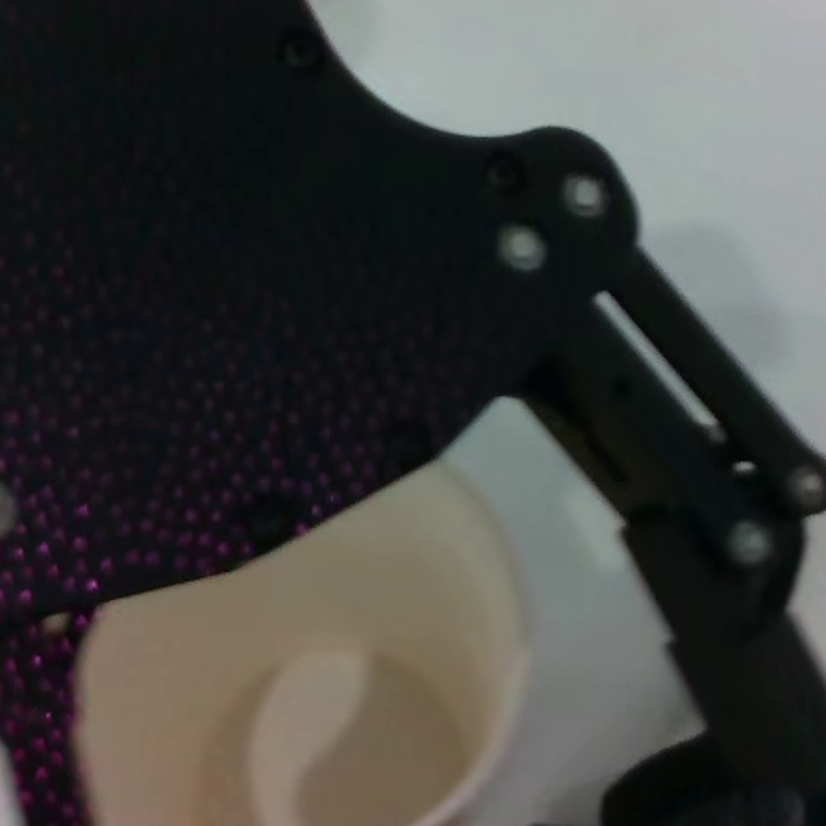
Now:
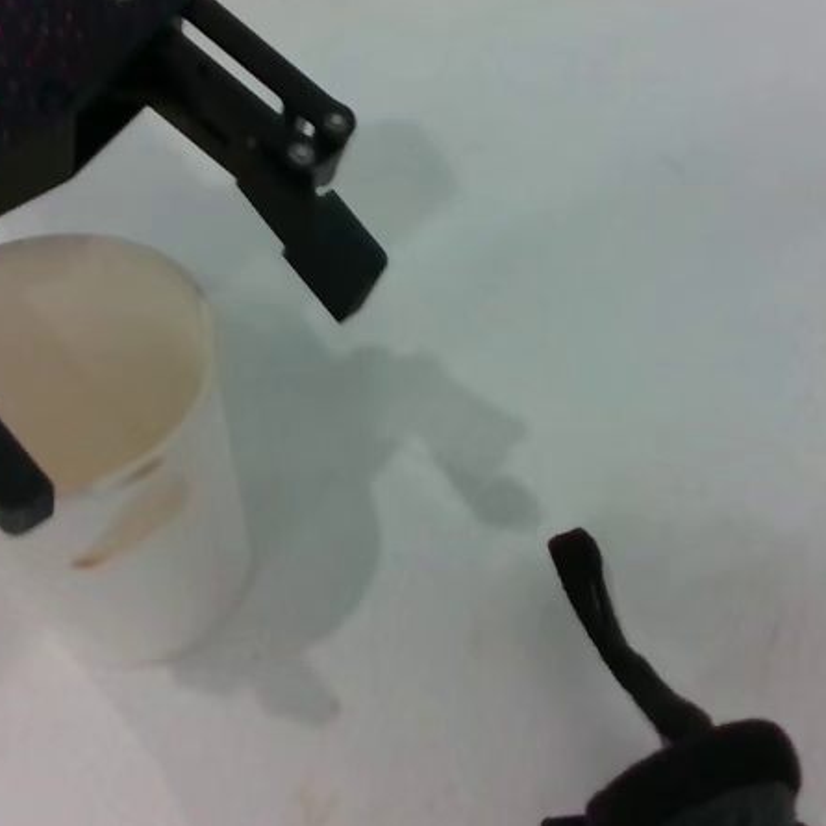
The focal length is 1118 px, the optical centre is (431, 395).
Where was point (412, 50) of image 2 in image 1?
[667, 79]
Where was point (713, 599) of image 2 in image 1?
out of view
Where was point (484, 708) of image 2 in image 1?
out of view
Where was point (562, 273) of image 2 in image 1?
out of view
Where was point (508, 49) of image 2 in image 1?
[789, 91]
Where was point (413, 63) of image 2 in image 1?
[669, 97]
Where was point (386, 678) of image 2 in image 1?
out of view
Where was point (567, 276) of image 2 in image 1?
out of view
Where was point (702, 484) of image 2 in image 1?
out of view
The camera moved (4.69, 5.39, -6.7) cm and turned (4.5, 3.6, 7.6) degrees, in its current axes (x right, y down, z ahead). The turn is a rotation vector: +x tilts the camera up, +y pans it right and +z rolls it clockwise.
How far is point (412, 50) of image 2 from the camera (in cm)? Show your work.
In image 1: (667, 79)
Lens distortion: small
With the camera's turn undone = (667, 79) rotated by (-4.5, -3.6, -7.6) degrees = (554, 152)
Disparity in x = 554 − 412 = 142 px
Pixels from centre = 554 − 431 = 123 px
Depth = (focal length × move right − pixels from centre × move ahead) / disparity = (1118 × 4.69 − 123 × (-6.7)) / 142 = (5243.42 − (-824.1)) / 142 = 6067.52 / 142 = 42.7 cm
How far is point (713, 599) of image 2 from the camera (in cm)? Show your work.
In image 1: out of view, so can't triangulate
Depth by eye ≈ 28.0 cm
